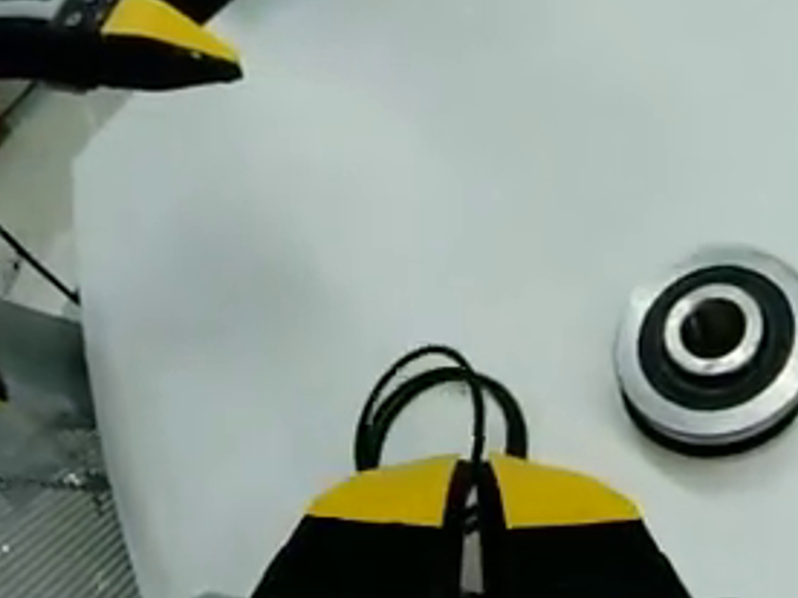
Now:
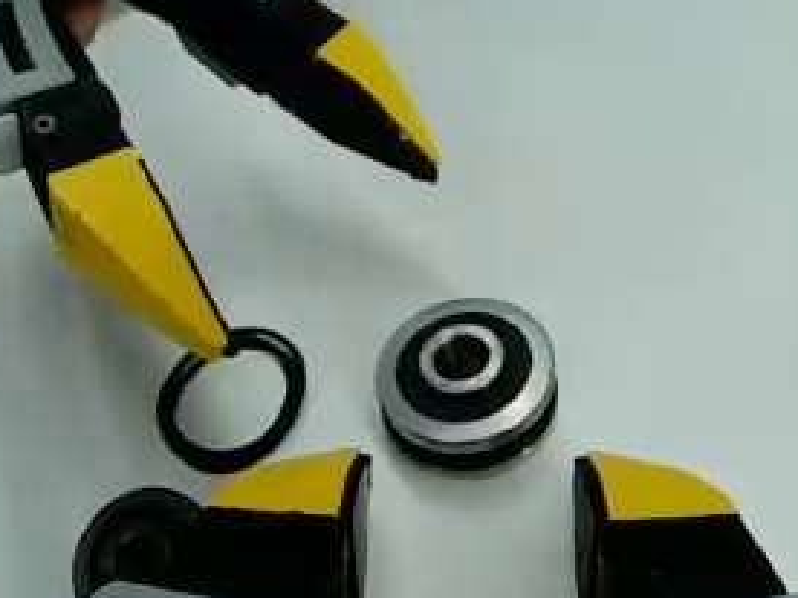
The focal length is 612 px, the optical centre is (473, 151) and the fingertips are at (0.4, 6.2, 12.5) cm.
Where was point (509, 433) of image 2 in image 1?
[780, 412]
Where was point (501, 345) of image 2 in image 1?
[757, 310]
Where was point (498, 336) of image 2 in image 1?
[752, 297]
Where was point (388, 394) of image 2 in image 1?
[631, 380]
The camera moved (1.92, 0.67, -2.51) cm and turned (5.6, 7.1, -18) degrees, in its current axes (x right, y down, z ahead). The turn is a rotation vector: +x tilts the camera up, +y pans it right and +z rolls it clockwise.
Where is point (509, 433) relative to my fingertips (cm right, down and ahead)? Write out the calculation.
In image 1: (780, 412)
Lens distortion: too large to triangulate
Depth ≈ 12.4 cm
Right of the camera ≈ 0.8 cm
Down from the camera ≈ 6.2 cm
From the fingertips = (right, down, depth) - fingertips = (0.8, 6.2, 12.4) - (0.4, 6.2, 12.5) = (0.4, 0.0, -0.1) cm
Between the fingers? yes
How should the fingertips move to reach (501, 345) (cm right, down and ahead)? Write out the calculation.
In image 1: (757, 310)
Lens distortion: too large to triangulate
Depth ≈ 13.7 cm
Right of the camera ≈ 0.7 cm
Down from the camera ≈ 4.5 cm
From the fingertips = (right, down, depth) - fingertips = (0.7, 4.5, 13.7) - (0.4, 6.2, 12.5) = (0.3, -1.7, 1.2) cm
Between the fingers? maybe
